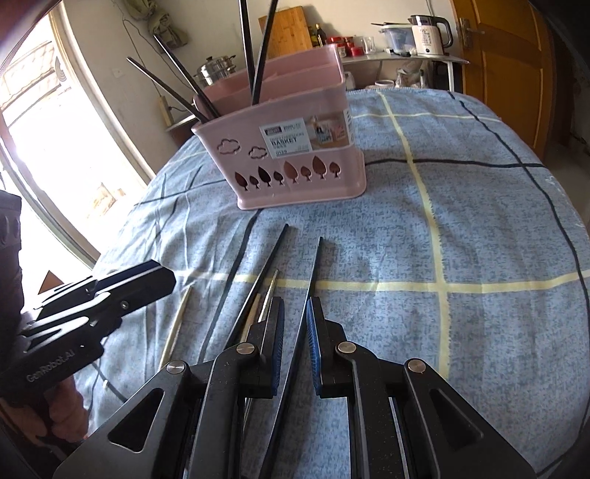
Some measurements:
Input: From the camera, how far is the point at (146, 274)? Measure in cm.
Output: Around 11.8 cm
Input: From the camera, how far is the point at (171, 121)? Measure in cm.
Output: Around 121.7 cm
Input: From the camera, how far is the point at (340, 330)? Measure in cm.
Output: Around 9.4 cm
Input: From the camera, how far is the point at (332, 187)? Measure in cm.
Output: Around 21.3 cm
